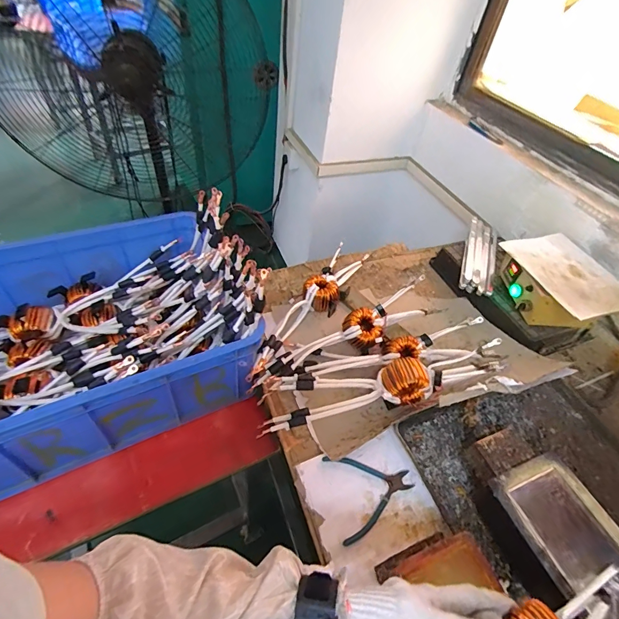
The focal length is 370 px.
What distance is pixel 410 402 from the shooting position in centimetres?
70.0

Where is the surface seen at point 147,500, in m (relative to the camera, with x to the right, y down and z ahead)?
(-0.282, 0.332, 0.642)

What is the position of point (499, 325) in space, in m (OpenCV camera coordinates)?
(0.448, 0.036, 0.858)

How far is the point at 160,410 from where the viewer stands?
669 mm

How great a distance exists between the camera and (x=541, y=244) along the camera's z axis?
903mm

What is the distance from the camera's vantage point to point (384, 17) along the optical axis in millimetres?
1143

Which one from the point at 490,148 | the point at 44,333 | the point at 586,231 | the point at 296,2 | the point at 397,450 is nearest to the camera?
the point at 397,450

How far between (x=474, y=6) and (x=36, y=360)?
153.7 centimetres

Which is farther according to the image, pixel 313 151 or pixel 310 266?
pixel 313 151

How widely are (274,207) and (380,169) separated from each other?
29.35 inches

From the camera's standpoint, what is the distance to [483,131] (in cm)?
116.1

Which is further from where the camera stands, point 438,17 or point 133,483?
point 438,17

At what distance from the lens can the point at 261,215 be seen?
2.166 m

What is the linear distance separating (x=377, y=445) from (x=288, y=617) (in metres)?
0.360

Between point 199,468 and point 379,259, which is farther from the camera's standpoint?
point 379,259

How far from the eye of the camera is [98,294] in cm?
75.2

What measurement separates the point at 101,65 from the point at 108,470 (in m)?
1.032

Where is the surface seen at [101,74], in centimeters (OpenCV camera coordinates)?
(-58.2, -66.0, 101.7)

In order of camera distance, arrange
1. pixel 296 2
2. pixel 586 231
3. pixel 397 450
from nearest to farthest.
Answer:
1. pixel 397 450
2. pixel 586 231
3. pixel 296 2

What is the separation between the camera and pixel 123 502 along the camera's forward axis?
63.4 centimetres

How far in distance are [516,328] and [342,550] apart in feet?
1.992

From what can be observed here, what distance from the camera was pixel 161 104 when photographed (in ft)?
3.650

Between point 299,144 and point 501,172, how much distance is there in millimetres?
754
